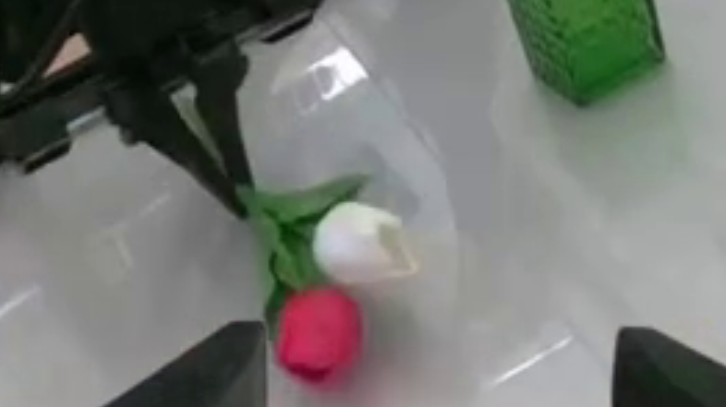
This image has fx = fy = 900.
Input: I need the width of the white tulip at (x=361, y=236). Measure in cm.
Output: 3.8 cm
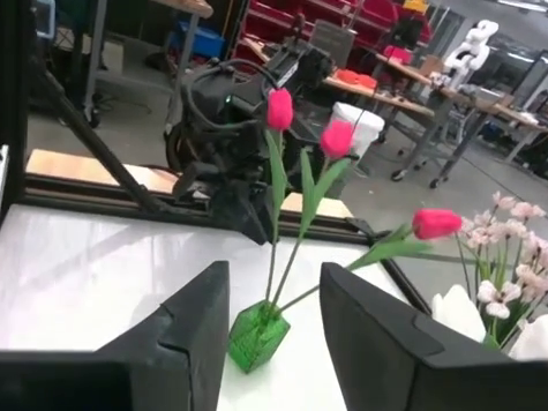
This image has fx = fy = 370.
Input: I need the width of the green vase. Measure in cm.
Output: 8.7 cm
